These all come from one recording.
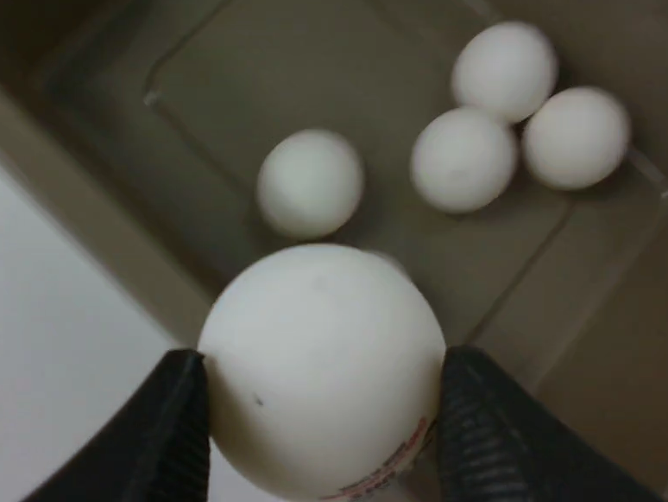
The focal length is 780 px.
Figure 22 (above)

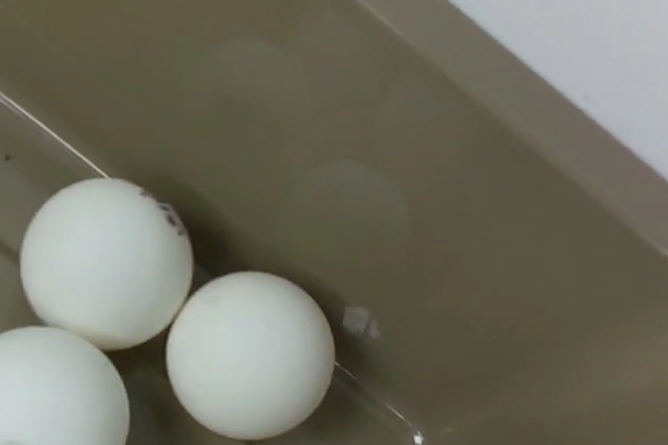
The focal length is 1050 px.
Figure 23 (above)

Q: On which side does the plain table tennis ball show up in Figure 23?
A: left
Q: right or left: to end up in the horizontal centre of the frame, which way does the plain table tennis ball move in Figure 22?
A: left
